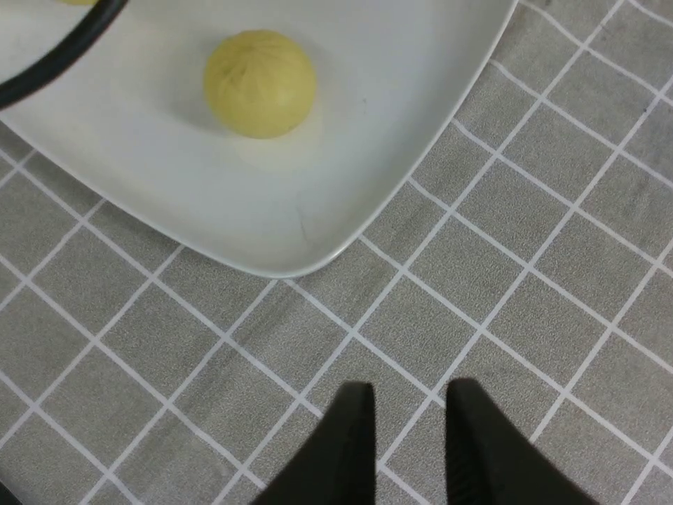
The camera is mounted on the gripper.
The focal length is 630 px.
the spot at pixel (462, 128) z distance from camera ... 338 mm
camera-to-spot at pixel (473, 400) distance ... 103 mm
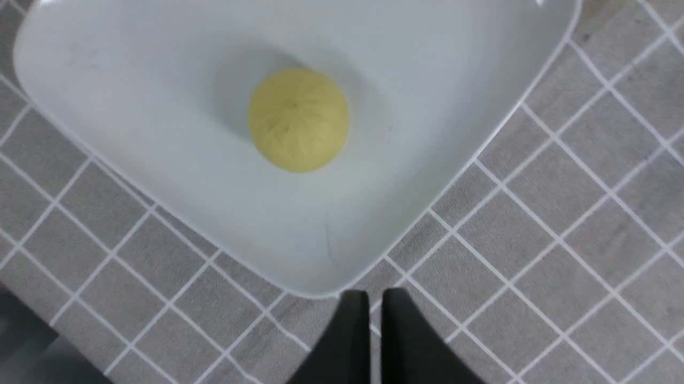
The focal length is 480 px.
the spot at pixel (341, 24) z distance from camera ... 274 mm
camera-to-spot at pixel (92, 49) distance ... 284 mm
